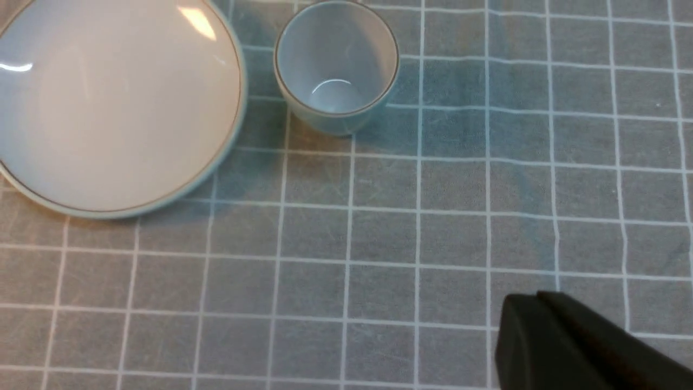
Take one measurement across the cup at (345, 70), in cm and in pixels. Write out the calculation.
Real span ~ 7.5 cm
Edge pixels: (284, 28), (387, 100)
Span in pixels = sqrt((387 - 284)**2 + (100 - 28)**2) = 126 px
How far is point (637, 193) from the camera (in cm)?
35.8
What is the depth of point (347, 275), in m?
0.340
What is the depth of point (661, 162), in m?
0.364
